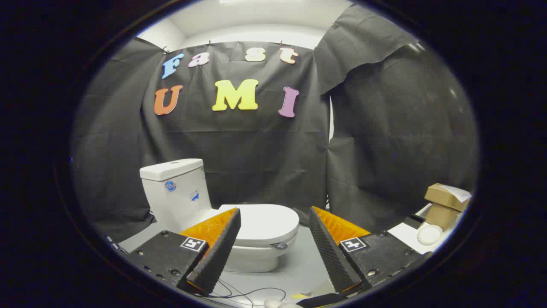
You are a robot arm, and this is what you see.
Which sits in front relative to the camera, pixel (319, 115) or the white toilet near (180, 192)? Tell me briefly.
The white toilet near (180, 192), I think.
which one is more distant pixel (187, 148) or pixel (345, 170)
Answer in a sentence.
Pixel (187, 148) is farther.
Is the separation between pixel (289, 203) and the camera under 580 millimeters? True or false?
False
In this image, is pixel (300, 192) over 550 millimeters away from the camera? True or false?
True
